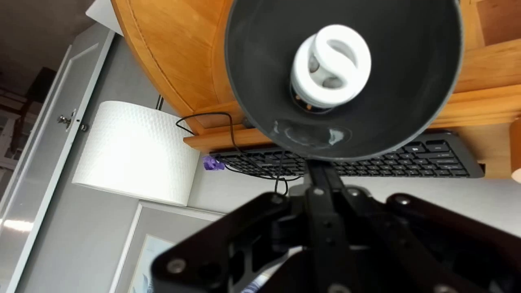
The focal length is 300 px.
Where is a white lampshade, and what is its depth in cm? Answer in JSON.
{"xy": [138, 161], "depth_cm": 77.2}
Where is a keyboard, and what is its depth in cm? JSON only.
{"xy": [436, 156], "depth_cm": 35.5}
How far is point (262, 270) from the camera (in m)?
0.114
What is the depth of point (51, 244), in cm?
164.8
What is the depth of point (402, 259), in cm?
8.1
